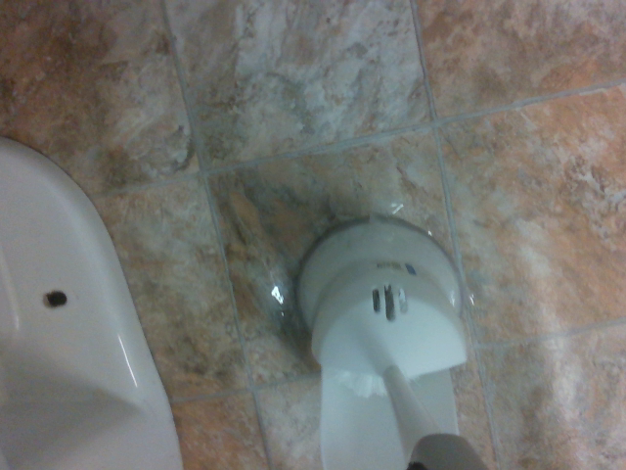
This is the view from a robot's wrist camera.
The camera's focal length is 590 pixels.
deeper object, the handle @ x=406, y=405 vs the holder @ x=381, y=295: the holder
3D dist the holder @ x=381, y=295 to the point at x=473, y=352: 8.0 inches
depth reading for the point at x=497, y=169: 19.4 inches
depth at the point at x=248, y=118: 19.7 inches
